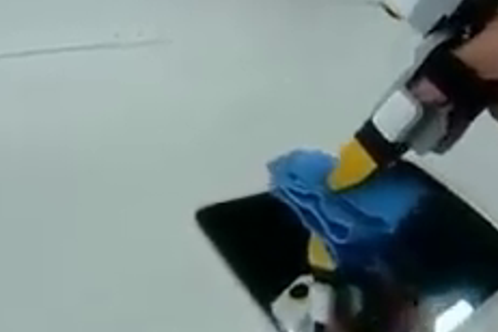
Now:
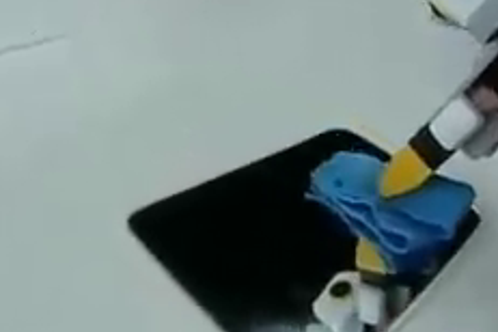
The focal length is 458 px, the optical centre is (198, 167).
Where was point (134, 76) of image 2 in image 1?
[208, 87]
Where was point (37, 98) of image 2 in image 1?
[112, 95]
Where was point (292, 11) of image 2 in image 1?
[365, 46]
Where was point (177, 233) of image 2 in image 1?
[236, 234]
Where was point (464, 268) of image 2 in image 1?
out of view
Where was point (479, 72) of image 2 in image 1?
moved
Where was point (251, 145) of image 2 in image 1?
hidden
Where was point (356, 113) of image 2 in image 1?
hidden
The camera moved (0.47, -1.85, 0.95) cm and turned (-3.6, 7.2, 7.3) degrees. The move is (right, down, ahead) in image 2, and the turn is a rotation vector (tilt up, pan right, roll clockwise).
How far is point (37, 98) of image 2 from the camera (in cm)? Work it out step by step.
Match in image 1: (112, 95)
Lens distortion: too large to triangulate
Depth by eye: about 44.9 cm
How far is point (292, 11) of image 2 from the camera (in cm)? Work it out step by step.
Match in image 1: (365, 46)
Lens distortion: too large to triangulate
Depth by eye: about 76.7 cm
